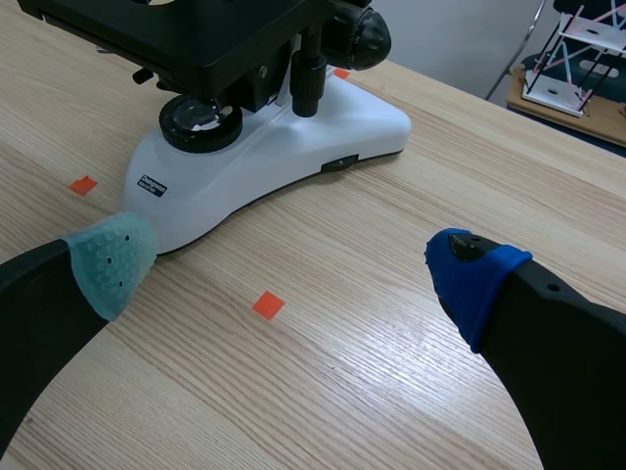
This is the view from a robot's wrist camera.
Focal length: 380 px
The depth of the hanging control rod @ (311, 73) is 0.279 metres.
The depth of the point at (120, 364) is 0.271 metres.
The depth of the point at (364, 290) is 0.326 metres.
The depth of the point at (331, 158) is 0.376 metres.
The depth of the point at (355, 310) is 0.314 metres.
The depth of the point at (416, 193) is 0.397 metres.
